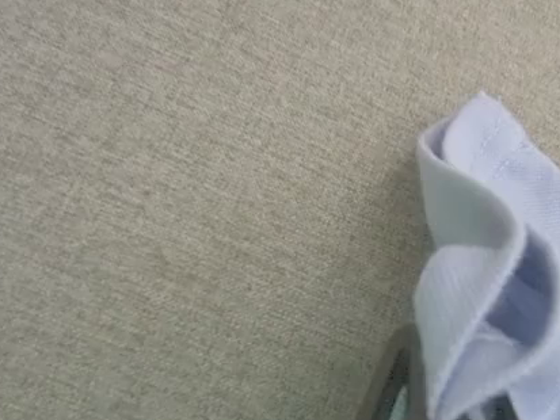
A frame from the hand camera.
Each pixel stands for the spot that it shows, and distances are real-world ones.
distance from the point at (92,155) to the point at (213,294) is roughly 4.3 cm
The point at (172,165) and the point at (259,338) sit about 4.7 cm from each other.
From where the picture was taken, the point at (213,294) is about 15.9 cm away.
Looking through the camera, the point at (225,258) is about 16.3 cm away.
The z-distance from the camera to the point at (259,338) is 15.7 cm.
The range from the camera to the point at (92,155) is 16.7 cm.
